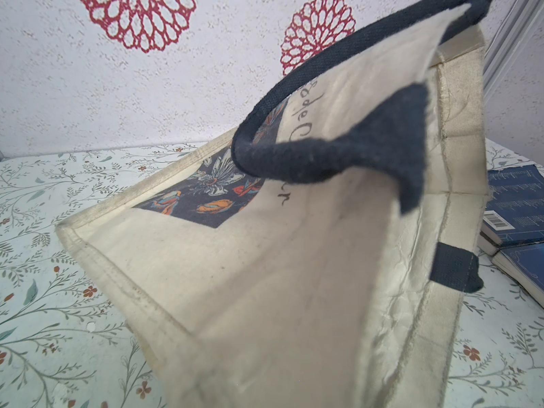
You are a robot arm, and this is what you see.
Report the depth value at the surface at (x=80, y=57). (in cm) 38.8
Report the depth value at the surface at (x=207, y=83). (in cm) 48.6
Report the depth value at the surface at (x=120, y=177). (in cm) 39.9
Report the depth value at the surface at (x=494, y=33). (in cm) 60.5
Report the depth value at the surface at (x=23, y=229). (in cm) 29.0
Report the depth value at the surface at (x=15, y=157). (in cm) 44.2
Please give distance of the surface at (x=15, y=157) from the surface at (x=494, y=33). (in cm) 113.5
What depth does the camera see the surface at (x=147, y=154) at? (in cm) 46.1
